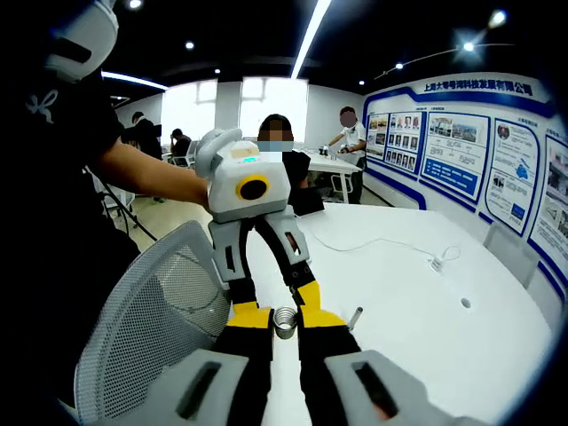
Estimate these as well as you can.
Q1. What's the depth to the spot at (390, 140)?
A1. 305.4 cm

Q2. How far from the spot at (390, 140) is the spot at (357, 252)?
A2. 354.4 cm

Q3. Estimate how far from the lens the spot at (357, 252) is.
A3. 52.1 cm

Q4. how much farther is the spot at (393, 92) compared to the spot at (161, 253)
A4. 240.0 cm

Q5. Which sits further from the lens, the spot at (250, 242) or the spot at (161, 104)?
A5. The spot at (161, 104)

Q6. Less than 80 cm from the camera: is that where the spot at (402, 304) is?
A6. Yes

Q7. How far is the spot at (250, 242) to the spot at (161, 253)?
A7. 30.7 cm

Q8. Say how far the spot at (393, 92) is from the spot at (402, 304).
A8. 402.6 cm

